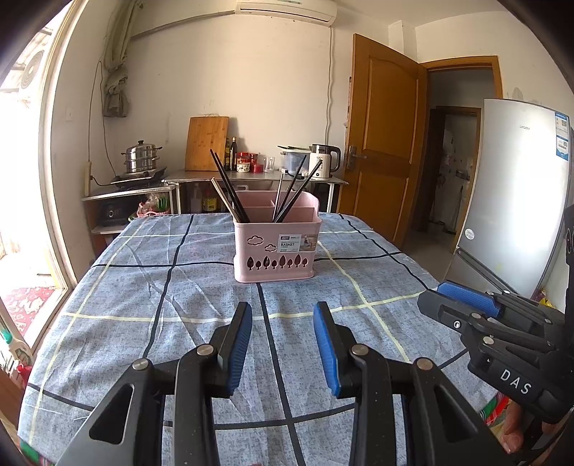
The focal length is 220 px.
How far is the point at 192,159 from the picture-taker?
58.42 inches

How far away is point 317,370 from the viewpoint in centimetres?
23.4

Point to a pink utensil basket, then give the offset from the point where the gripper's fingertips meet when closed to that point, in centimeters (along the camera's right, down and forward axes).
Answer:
(274, 247), offset (-1.6, -4.1, 23.9)

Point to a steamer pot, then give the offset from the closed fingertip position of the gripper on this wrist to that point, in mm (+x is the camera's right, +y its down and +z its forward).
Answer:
(141, 158), offset (-953, -655, 1023)

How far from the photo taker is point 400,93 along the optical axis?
1.25 m

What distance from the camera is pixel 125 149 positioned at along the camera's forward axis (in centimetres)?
131.7

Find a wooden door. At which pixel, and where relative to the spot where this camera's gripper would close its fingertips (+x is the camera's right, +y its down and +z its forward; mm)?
(384, 143), offset (776, -870, 1312)

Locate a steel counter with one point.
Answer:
(251, 175)

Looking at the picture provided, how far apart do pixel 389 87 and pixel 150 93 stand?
189.0 cm

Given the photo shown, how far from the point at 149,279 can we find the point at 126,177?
1.19 m

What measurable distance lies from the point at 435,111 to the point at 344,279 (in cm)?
341.0

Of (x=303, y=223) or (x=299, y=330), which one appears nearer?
(x=299, y=330)

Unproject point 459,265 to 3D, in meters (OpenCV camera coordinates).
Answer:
(0.846, 0.068, 0.820)

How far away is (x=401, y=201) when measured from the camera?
173.0 centimetres

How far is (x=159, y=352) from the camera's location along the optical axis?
0.22m

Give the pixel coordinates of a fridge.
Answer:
(520, 197)

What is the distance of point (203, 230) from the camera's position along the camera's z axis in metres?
0.56

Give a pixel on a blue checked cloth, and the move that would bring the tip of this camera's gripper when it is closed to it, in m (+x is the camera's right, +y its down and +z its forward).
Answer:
[179, 286], offset (-0.179, 0.026, 0.214)

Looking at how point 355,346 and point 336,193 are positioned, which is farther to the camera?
point 336,193

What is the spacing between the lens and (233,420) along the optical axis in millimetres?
166

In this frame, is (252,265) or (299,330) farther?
(252,265)

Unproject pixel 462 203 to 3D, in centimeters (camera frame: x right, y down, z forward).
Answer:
(314.7, -84.4, 290.1)

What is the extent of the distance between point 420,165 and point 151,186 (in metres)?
2.13
